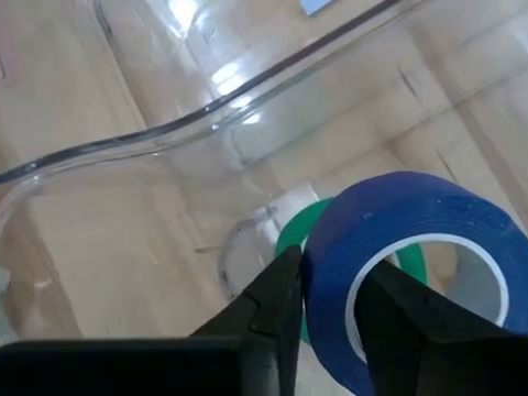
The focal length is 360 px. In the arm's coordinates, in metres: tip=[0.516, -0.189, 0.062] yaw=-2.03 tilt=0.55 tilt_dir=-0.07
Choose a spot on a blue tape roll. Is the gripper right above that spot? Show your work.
Blue tape roll: at (433, 224)
Where the gripper would land: (330, 259)
Error right in the image ≈ 0.028 m
Error up in the image ≈ 0.009 m
Image right, in the arm's axes = (cos(yaw), sin(yaw)) = (cos(-2.03), sin(-2.03)) = (-0.443, -0.896)
Image up, in the arm's axes = (-sin(yaw), cos(yaw)) = (0.896, -0.443)
Move = error right × image right + error up × image up = 0.028 × (-0.443, -0.896) + 0.009 × (0.896, -0.443) = (-0.004, -0.029) m
Goal = tip + move = (0.516, -0.189) + (-0.004, -0.029) = (0.512, -0.218) m
Length of the move = √((-0.004)² + (-0.029)²) = 0.029 m
Lined up (within 0.02 m)? 0.029 ≥ 0.02, so no
